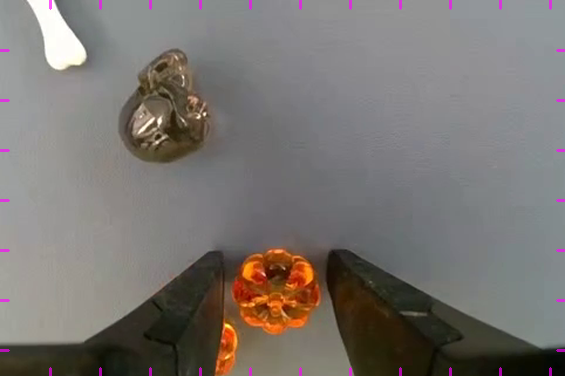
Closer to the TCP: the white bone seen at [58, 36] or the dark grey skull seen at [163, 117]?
That would be the dark grey skull.
